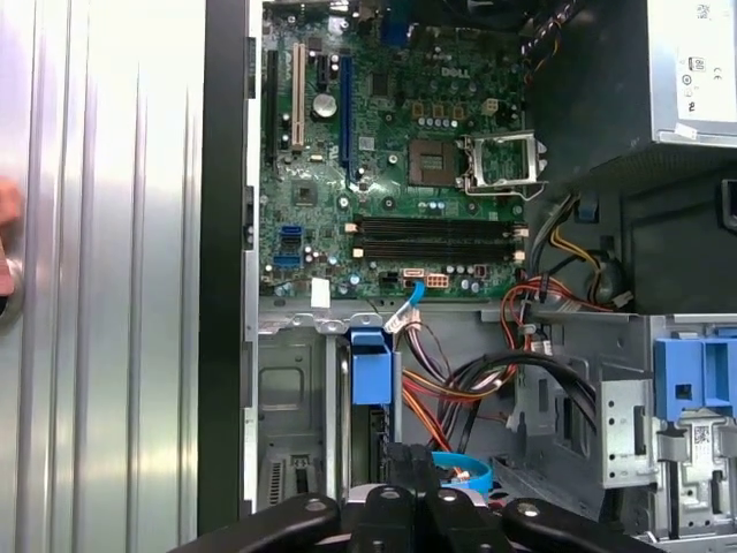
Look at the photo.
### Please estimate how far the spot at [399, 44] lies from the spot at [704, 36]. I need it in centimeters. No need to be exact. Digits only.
23

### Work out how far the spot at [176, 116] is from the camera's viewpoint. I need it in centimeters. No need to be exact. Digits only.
38

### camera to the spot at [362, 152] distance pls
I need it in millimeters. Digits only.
392

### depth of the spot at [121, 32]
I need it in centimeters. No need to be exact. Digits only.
38

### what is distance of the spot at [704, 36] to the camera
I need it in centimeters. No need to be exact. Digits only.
28

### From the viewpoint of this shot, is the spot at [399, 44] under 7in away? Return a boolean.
False

